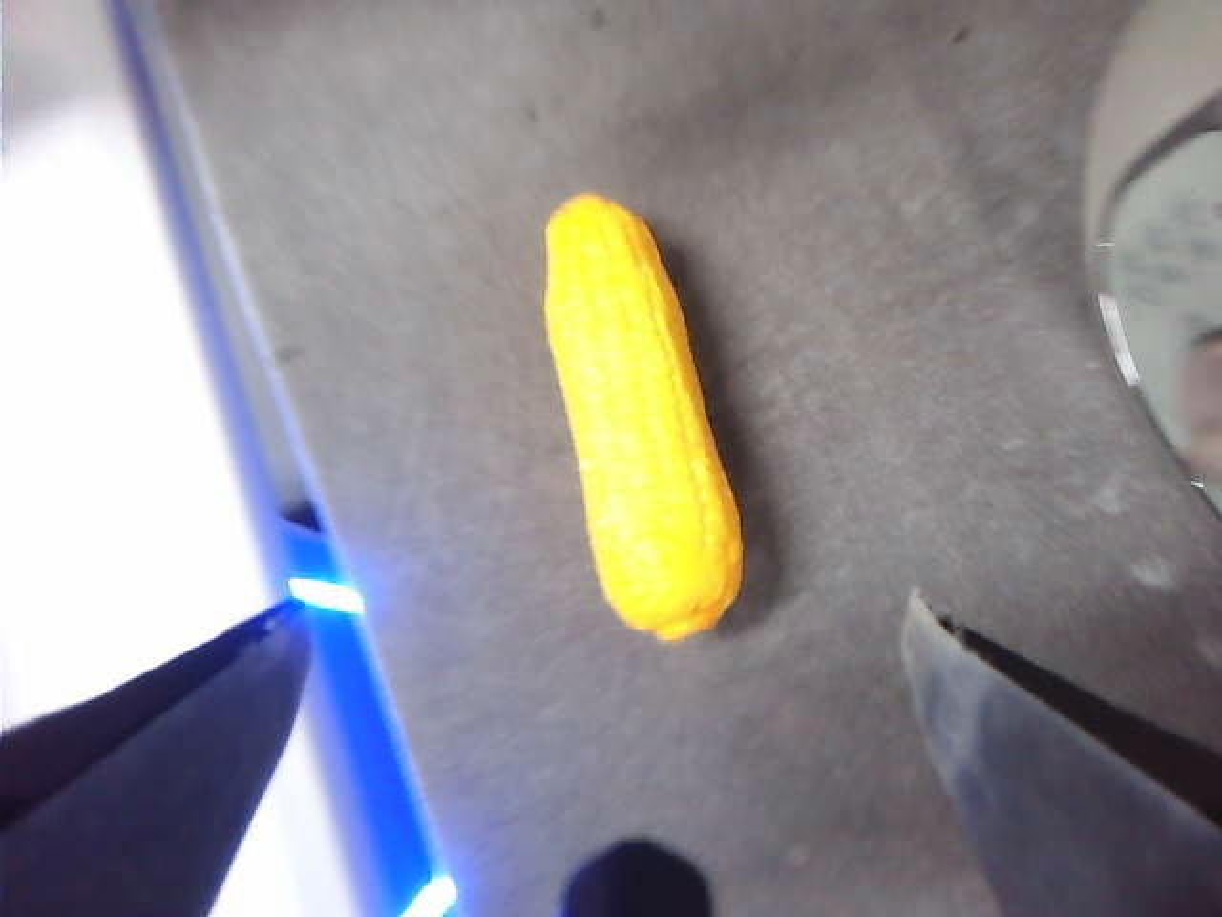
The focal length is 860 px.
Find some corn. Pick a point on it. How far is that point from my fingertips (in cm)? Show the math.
Where the fingertips would meet: at (625, 622), depth ~ 13.4 cm
Corn: at (640, 423), depth ~ 23.0 cm
Forward = object depth - fingertip depth = 23.0 - 13.4 = 9.6 cm
Right of the fingertips ~ 0.4 cm
Down from the fingertips ~ -3.5 cm
Total distance = sqrt(forward**2 + right**2 + down**2) = sqrt(9.6**2 + 0.4**2 + (-3.5)**2) = 10.2 cm
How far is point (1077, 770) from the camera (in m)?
0.089
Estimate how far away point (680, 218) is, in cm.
27.4
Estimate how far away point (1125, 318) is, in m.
0.196
